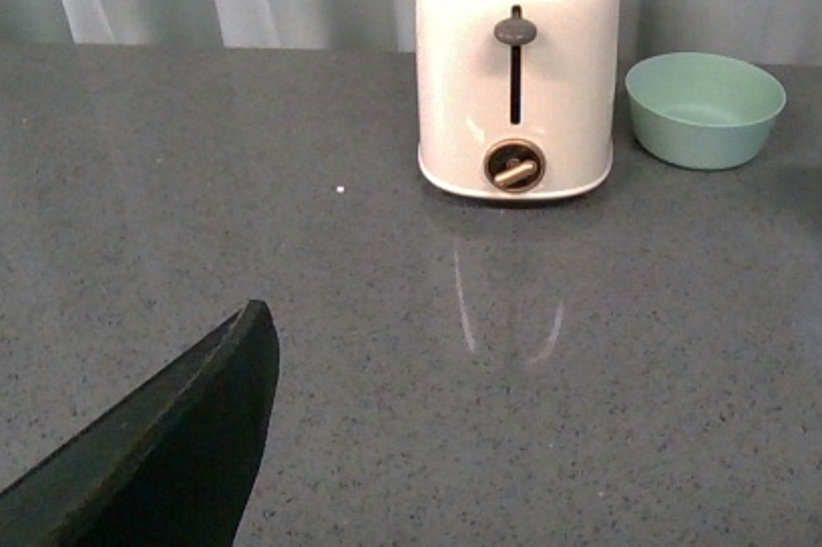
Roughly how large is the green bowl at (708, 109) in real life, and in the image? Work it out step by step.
True span ≈ 11.5 cm
Edges: (632, 111), (780, 111)
Span in the image = 780 − 632 = 148 px
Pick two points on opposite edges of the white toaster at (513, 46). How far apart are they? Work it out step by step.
True span ≈ 12.1 cm
Edges: (417, 46), (615, 46)
Span in the image = 615 − 417 = 198 px
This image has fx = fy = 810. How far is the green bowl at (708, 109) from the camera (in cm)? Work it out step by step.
Distance from the camera = focal length × true span / span in the image = 810 × 11.5 / 148 = 62.9 cm
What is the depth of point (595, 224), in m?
0.536
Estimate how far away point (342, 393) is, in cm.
40.2
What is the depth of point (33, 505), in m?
0.066
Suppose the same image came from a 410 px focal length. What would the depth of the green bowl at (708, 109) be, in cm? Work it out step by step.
Distance from the camera = focal length × true span / span in the image = 410 × 11.5 / 148 = 31.9 cm
